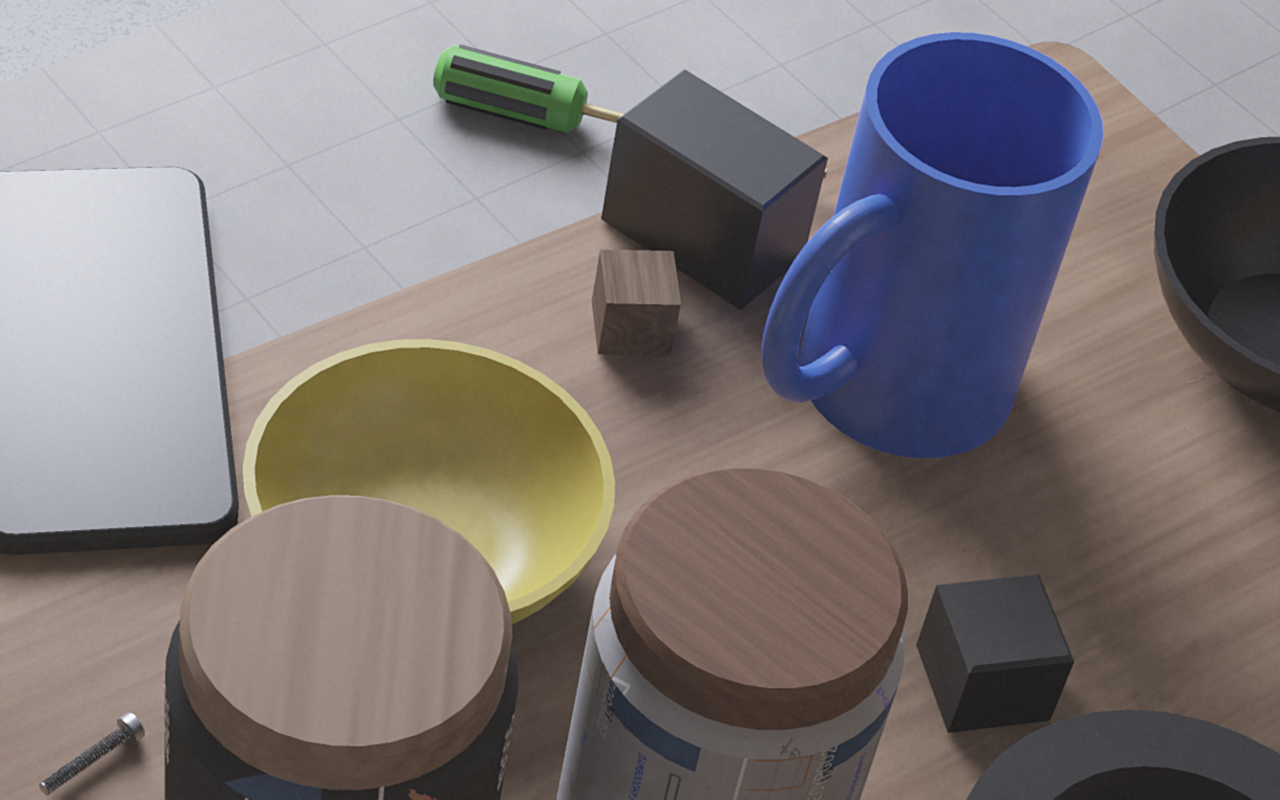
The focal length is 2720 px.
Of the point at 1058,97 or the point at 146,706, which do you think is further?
the point at 1058,97

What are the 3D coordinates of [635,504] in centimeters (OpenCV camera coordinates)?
(-0.1, 3.0, 76.9)

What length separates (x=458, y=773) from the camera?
57.8 cm

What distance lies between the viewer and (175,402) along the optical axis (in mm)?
761

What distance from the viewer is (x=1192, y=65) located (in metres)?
0.934

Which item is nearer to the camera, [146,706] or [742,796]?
[742,796]

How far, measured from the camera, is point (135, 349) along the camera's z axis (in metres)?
0.772

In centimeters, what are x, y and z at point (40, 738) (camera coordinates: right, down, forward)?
(-15.2, 8.6, 69.1)

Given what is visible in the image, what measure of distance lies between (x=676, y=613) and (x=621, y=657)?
2.0 centimetres

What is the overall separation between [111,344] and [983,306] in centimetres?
24.6

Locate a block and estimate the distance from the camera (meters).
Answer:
(635, 302), 0.791 meters

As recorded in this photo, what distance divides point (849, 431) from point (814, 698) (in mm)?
210

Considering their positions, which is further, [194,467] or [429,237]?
[429,237]

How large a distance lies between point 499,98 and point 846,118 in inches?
4.60

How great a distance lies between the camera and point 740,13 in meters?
0.921

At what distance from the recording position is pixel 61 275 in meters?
0.788

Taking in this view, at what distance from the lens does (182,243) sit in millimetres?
803

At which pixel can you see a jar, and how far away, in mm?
(340, 661), 571 mm

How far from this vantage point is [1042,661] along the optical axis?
0.712 m
